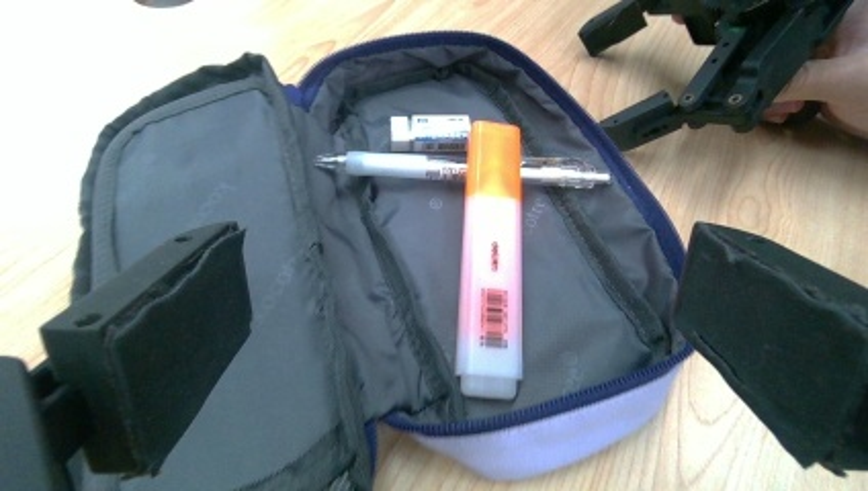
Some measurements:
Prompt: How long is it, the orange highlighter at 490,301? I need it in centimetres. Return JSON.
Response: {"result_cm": 12.1}

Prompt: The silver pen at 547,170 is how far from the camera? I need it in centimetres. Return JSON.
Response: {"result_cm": 22.1}

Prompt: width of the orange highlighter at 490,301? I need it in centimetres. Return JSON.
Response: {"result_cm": 2.3}

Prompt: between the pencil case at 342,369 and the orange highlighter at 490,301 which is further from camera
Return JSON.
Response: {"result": "orange highlighter"}

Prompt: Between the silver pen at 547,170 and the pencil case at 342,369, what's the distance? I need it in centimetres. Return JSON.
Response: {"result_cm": 13.7}

